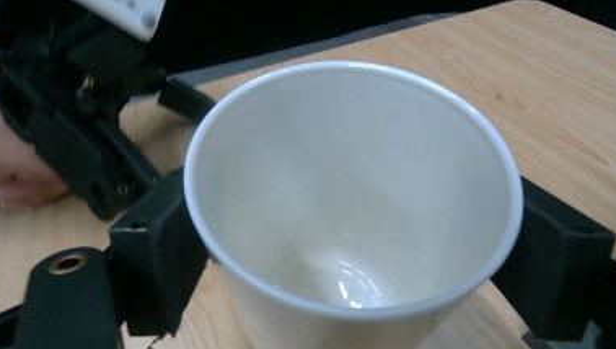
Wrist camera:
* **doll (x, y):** Not in frame
